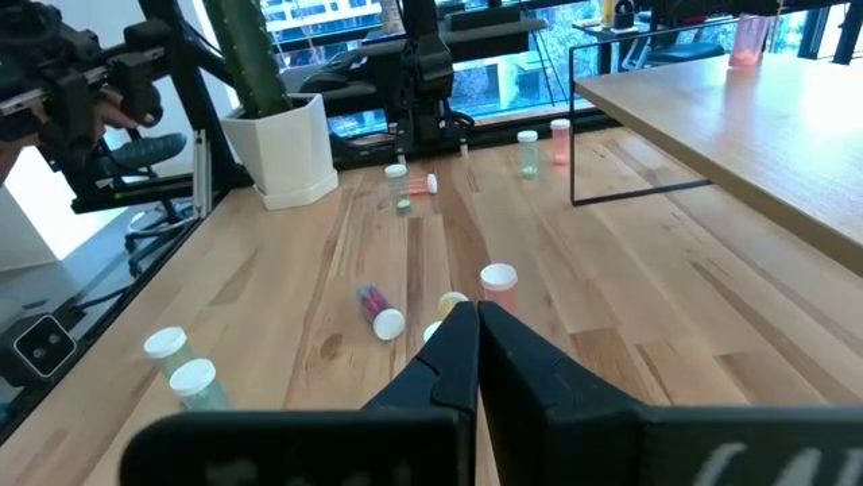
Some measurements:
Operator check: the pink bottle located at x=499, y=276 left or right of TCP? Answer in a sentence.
With respect to the fingers, the pink bottle located at x=499, y=276 is located on the right.
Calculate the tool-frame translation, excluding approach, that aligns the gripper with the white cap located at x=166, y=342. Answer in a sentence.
In the gripper frame, pointing the fingers straight at the white cap located at x=166, y=342 calls for a shift of 20.8 cm left and 12.0 cm down.
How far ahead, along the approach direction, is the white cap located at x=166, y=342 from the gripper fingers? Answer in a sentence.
The approach-axis offset between the TCP and the white cap located at x=166, y=342 is 17.2 cm.
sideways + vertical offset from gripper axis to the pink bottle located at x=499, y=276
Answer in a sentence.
Aligning the claw with the pink bottle located at x=499, y=276 in gripper coordinates takes 3.3 cm right and 8.2 cm down.
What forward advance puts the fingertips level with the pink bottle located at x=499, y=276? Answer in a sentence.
The along-axis distance from the fingertips to the pink bottle located at x=499, y=276 works out to 20.3 cm.
